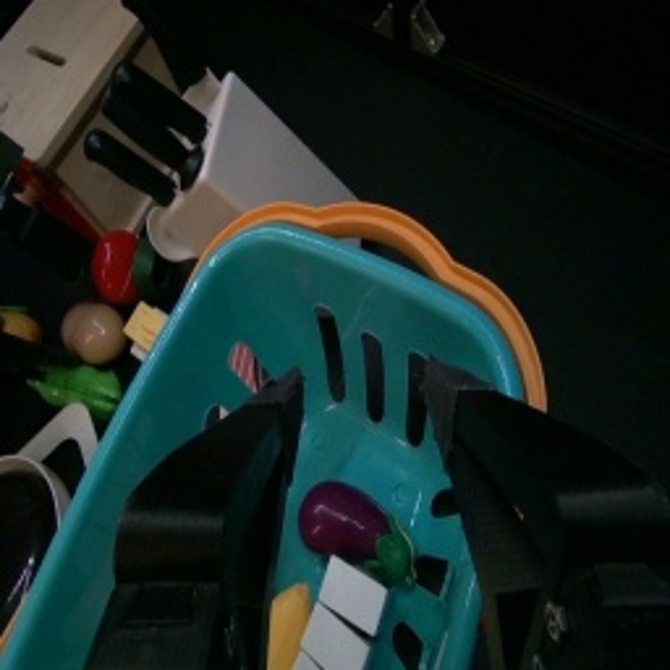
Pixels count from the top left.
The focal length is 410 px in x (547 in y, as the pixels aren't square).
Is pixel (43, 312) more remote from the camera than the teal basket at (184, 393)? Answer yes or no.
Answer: yes
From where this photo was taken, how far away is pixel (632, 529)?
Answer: I'd estimate 7.0 cm.
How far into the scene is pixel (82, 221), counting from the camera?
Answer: It's roughly 40.0 cm from the lens.
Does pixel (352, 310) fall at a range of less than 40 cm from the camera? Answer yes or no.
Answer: yes
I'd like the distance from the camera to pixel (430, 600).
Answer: I'd estimate 24.8 cm.
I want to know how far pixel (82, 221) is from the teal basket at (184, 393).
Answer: Roughly 25.5 cm.
